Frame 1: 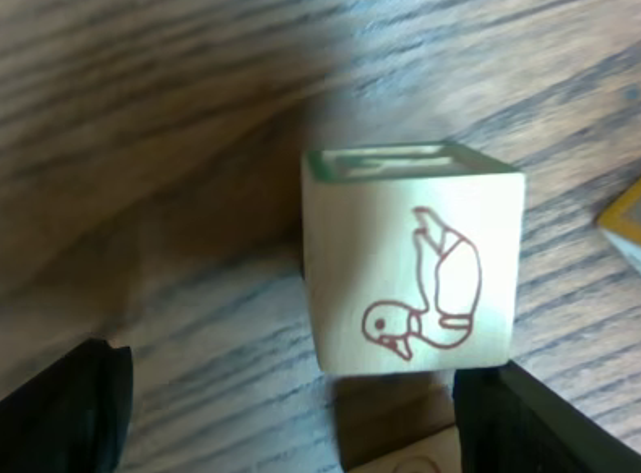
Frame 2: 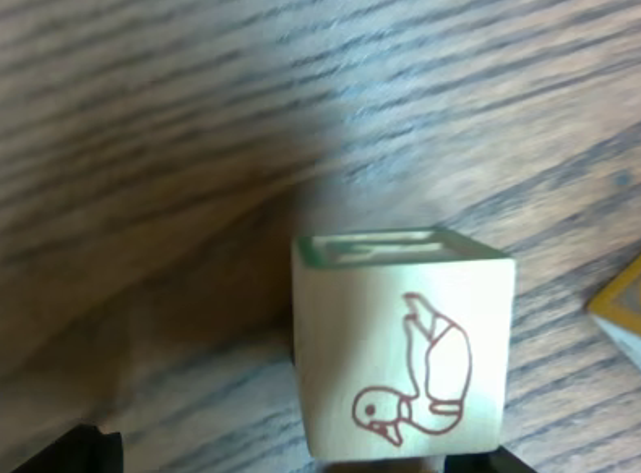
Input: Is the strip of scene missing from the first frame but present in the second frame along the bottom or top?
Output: Top.
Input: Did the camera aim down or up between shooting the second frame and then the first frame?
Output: Down.
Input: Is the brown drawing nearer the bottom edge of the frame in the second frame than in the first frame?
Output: Yes.
